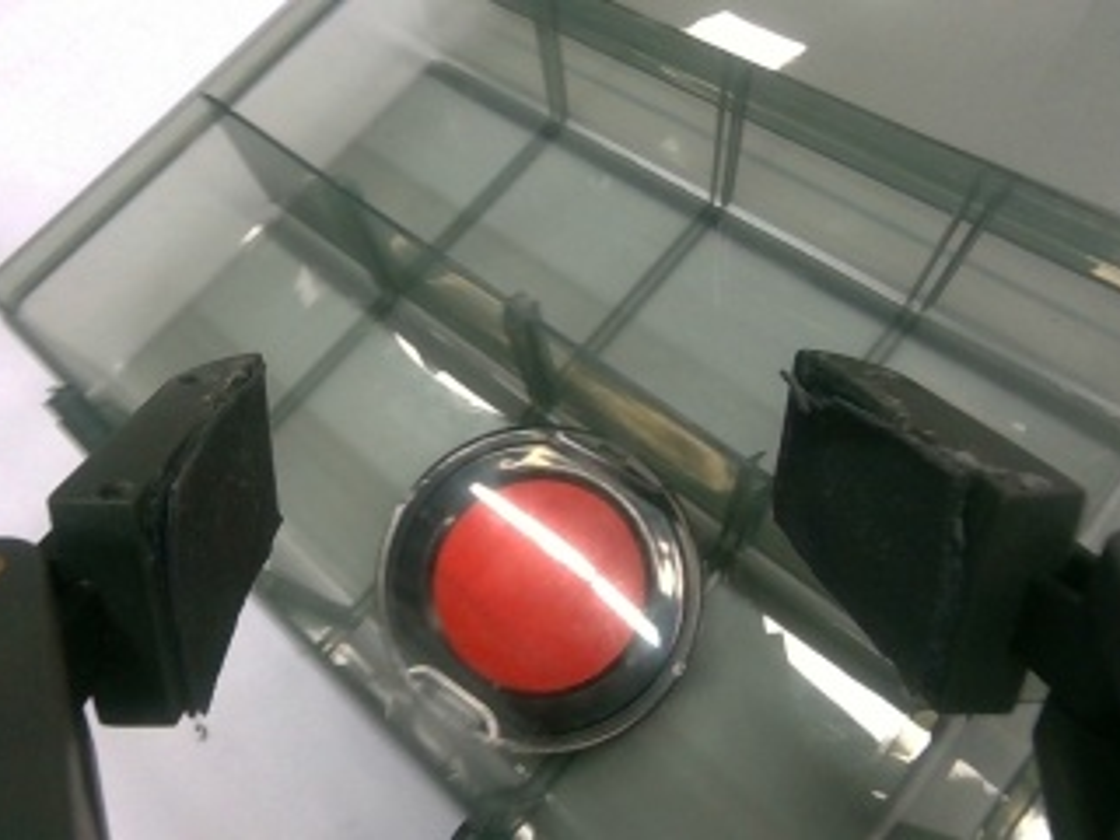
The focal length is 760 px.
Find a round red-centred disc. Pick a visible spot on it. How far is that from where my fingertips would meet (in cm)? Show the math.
Where the fingertips would meet: pixel (531, 464), depth ≈ 11.2 cm
Round red-centred disc: pixel (540, 540), depth ≈ 14.6 cm
Ahead = object depth - fingertip depth = 14.6 - 11.2 = 3.4 cm
Right of the fingertips ≈ 0.5 cm
Down from the fingertips ≈ 1.7 cm
Distance = √(ahead² + right² + down²) = √(3.4² + 0.5² + 1.7²) = 3.8 cm
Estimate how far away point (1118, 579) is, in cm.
6.2
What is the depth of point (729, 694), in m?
0.137
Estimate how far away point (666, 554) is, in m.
0.142
